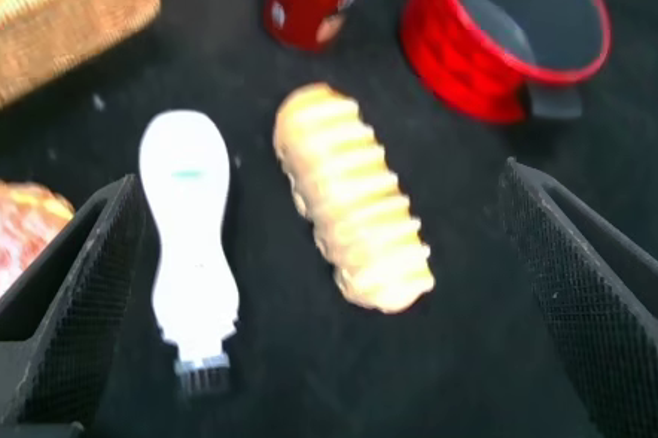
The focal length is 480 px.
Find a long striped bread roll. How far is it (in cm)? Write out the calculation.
Position in the image: (344, 185)
Edge pixels: (296, 91), (404, 307)
Apparent size = sqrt((404 - 296)**2 + (307 - 91)**2) = 241 px
Real size ~ 14.6 cm
Depth = focal length * real size / apparent size = 480 * 14.6 / 241 = 29.1 cm
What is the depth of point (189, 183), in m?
0.254
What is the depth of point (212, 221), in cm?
25.4
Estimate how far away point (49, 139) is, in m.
0.277
